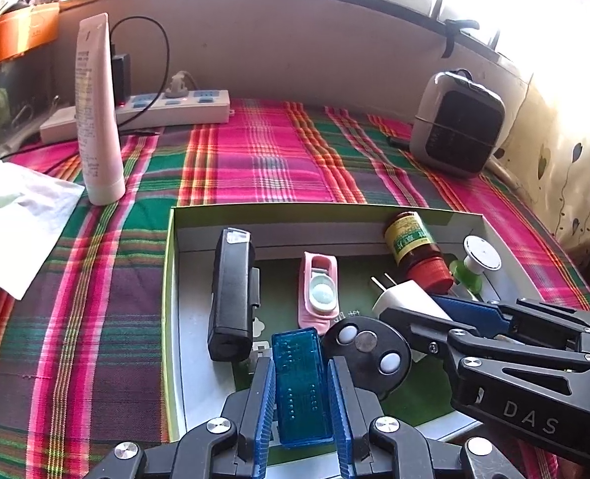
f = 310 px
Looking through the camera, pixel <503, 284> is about 204mm away.
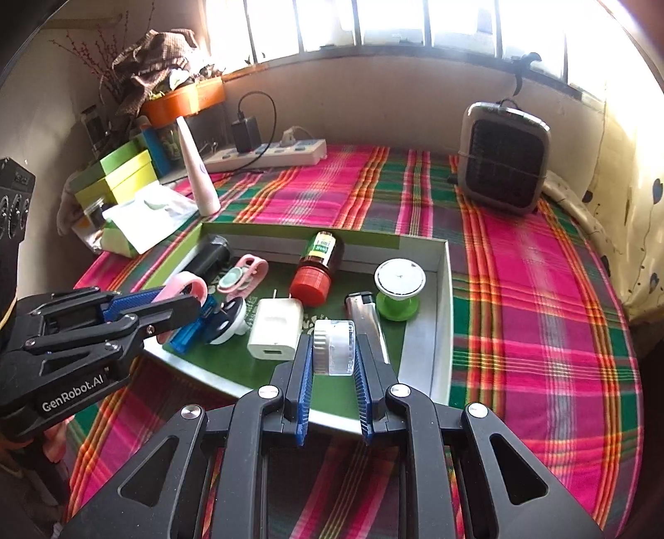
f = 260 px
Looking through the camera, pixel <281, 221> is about 288mm away.
